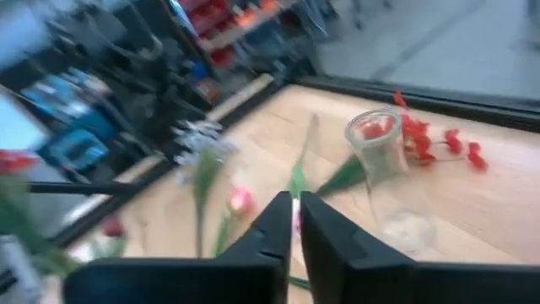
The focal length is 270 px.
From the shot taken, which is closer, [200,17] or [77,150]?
[77,150]

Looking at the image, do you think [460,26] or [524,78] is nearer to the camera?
[524,78]

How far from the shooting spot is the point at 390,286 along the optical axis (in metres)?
0.042

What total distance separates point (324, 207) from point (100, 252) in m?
0.609

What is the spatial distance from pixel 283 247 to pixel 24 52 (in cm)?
477.5

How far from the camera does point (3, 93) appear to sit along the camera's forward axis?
3.406m

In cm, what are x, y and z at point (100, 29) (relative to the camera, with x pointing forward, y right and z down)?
(39.4, -25.0, -18.0)

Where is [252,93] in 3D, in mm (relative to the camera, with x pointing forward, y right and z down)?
(806, -55, -176)

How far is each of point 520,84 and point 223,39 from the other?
8.404 feet

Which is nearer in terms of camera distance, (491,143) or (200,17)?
(491,143)

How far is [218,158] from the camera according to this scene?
0.601 m

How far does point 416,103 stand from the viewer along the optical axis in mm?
438

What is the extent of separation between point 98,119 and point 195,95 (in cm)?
221.7

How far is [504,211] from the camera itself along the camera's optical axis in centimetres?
26.2

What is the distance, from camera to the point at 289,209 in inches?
3.35

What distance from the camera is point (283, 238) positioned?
0.066 m

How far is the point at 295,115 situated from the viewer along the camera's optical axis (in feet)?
2.000
